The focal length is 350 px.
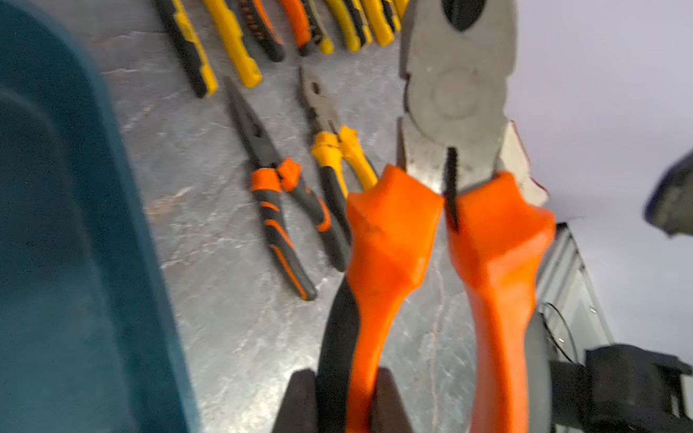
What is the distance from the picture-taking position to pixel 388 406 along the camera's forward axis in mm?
74

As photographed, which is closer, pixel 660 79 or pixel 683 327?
pixel 660 79

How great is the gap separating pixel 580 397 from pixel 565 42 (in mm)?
429

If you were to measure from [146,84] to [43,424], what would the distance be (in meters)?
0.18

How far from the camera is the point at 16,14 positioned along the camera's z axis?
137 millimetres

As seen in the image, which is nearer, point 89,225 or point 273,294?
point 89,225

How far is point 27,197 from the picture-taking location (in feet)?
0.56

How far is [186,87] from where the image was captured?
0.24m

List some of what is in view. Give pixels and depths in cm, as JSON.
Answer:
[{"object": "pliers", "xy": [457, 44], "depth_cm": 8.0}]

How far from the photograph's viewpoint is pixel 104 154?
154 millimetres

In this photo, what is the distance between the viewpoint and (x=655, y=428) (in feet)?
1.00

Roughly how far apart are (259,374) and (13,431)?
0.399ft

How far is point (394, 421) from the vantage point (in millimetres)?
70

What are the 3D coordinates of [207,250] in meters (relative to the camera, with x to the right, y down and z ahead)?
(-0.091, 0.020, 0.228)

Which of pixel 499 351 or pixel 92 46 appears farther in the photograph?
pixel 92 46

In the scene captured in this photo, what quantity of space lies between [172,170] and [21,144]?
0.243 feet

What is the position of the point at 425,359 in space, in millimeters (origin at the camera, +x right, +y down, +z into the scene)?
(73, 124, 344)

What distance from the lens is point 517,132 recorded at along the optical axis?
556 millimetres
